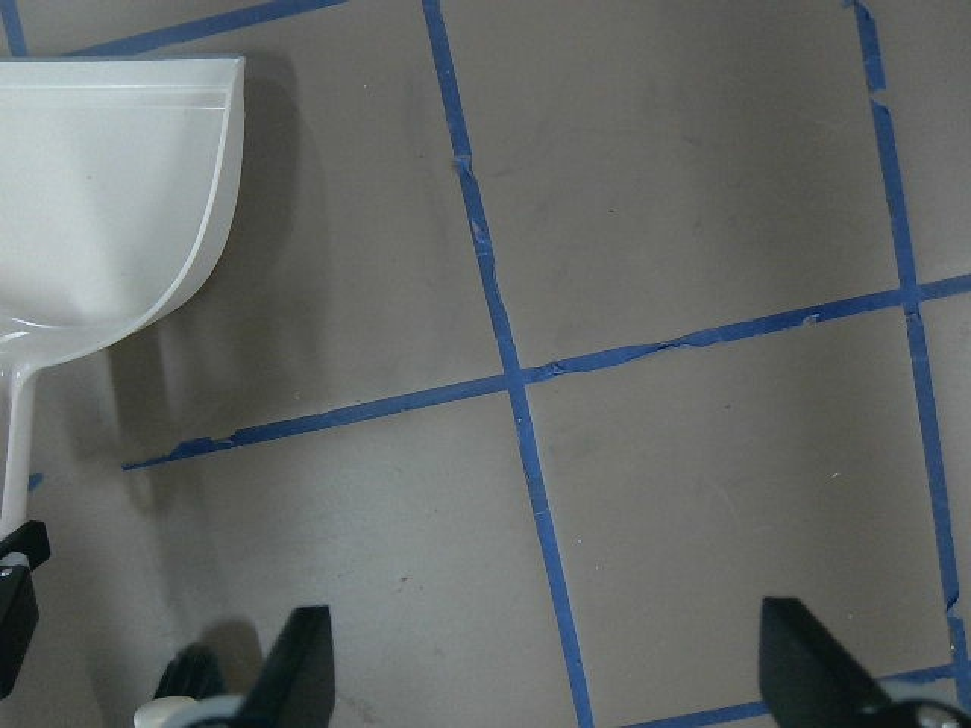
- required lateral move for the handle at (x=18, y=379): Left
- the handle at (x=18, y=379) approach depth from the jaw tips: 8.7 in
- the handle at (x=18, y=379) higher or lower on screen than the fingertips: Higher
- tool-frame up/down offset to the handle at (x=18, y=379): 1.0 in up
